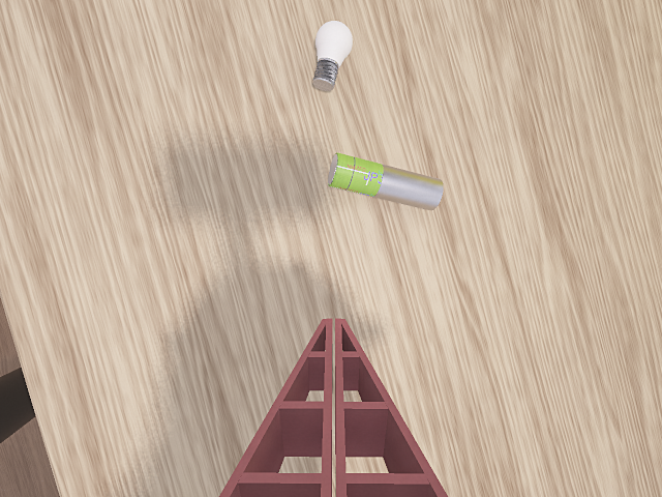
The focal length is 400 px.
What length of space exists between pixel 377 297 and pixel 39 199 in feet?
0.659

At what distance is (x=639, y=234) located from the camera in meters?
0.312

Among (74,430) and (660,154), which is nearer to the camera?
(74,430)

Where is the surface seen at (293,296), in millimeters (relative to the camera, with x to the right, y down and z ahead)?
(-23, 30, 248)

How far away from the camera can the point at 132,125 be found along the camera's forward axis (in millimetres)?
230

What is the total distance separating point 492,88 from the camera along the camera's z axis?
11.28 inches

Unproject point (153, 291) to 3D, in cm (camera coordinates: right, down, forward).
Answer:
(-10.1, 2.4, 22.9)

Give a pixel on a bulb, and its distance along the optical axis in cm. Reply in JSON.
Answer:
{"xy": [331, 53], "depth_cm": 23.9}

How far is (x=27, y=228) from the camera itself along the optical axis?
21.6 centimetres

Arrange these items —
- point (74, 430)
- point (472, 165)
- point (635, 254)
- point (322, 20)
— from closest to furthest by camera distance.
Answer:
1. point (74, 430)
2. point (322, 20)
3. point (472, 165)
4. point (635, 254)

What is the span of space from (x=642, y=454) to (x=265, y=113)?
371mm

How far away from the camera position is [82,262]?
0.726 ft

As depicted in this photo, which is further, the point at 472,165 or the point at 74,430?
the point at 472,165

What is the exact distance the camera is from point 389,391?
0.260 m

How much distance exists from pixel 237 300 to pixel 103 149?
0.113 meters

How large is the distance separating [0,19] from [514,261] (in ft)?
1.124

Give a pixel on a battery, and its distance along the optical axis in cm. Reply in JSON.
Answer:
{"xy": [385, 182], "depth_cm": 24.3}

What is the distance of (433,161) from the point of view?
0.897 ft

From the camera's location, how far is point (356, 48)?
0.263 m
